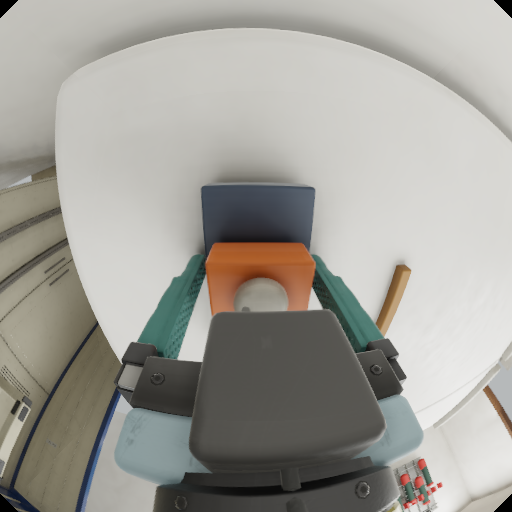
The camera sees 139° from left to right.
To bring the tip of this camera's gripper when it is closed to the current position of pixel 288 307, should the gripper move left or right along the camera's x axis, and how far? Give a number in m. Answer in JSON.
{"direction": "right", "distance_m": 0.018}

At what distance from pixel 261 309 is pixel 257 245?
0.122 feet

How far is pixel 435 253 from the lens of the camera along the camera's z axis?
7.08 inches

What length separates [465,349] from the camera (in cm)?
30.0

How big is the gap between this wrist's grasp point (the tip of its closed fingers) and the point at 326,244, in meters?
0.062

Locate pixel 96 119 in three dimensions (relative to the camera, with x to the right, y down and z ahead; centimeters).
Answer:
(-13.5, -11.6, 11.5)

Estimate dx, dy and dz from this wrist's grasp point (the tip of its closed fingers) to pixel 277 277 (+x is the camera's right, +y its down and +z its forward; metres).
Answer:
(0.011, 0.004, -0.065)

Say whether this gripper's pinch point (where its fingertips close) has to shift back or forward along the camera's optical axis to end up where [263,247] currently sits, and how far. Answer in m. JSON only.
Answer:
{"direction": "back", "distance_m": 0.051}

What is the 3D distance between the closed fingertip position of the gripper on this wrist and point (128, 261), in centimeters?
11.9

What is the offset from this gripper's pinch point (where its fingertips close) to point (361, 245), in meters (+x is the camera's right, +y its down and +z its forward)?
(0.094, -0.016, 0.004)

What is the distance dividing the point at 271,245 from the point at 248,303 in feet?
0.123

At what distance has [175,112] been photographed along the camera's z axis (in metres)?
0.123

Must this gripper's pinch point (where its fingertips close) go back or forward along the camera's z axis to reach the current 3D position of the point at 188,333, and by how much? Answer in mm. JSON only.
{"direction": "forward", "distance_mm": 40}

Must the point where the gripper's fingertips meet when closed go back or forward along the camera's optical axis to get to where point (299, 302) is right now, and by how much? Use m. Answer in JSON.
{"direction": "back", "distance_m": 0.058}

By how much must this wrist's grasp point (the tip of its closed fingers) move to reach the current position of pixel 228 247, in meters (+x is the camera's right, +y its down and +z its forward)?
(-0.016, -0.011, -0.052)

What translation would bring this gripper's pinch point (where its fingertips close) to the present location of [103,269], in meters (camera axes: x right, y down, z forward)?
(-0.154, 0.007, 0.005)

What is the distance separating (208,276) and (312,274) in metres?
0.052

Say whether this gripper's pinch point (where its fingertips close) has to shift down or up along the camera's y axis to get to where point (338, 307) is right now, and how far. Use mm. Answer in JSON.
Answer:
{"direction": "down", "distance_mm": 21}

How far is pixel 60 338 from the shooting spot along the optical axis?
56.0cm

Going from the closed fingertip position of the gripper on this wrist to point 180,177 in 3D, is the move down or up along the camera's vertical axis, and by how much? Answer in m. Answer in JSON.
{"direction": "up", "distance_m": 0.065}
